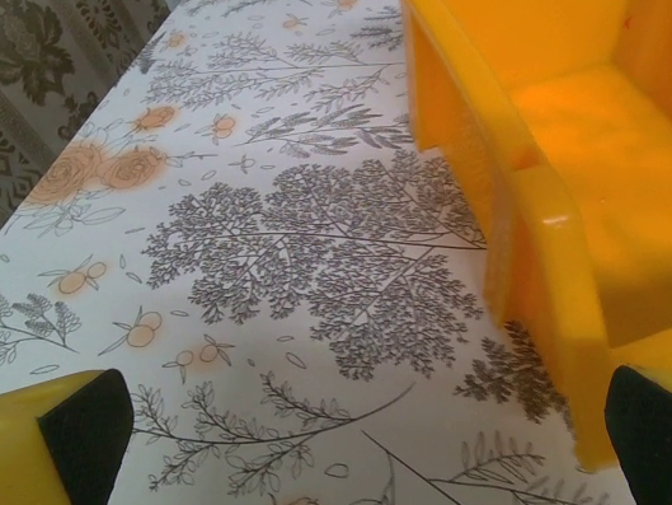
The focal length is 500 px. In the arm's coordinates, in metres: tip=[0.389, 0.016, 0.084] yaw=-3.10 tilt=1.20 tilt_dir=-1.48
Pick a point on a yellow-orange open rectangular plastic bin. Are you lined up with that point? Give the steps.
Yellow-orange open rectangular plastic bin: pixel (545, 223)
Where the gripper would land, going straight down: (398, 484)
Offset right in the image ≈ 0.038 m
Offset up in the image ≈ 0.029 m
Image right, in the arm's axes = (cos(yaw), sin(yaw)) = (cos(-3.10), sin(-3.10)) = (-0.999, -0.042)
Image up, in the arm's axes = (-sin(yaw), cos(yaw)) = (0.042, -0.999)
Move = offset right * image right + offset up * image up = 0.038 * (-0.999, -0.042) + 0.029 * (0.042, -0.999) = (-0.037, -0.031) m
Goal = tip + move = (0.389, 0.016) + (-0.037, -0.031) = (0.352, -0.015) m
Length of the move = sqrt((-0.037)^2 + (-0.031)^2) = 0.048 m
Lined up (within 0.02 m)? 0.048 >= 0.02, so no
